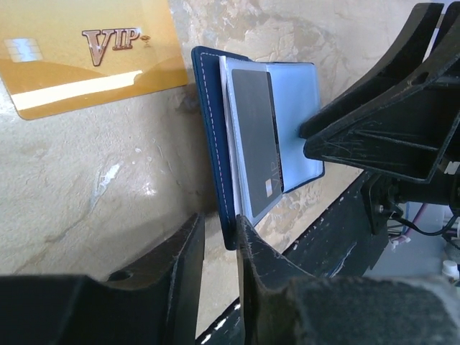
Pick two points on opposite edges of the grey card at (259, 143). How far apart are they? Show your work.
Physical size ≈ 8.5 cm
Edges: (250, 70), (267, 206)
Size in pixels = √((267 − 250)² + (206 − 70)²) = 137 px
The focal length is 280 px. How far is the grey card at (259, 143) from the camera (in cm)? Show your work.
Distance from the camera = focal length × physical size / size in pixels = 280 × 8.5 / 137 = 17.4 cm
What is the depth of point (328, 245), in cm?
28.1
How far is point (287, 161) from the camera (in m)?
0.212
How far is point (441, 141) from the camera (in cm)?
16.3
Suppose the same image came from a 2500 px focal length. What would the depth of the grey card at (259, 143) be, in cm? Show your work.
Distance from the camera = focal length × physical size / size in pixels = 2500 × 8.5 / 137 = 155.1 cm
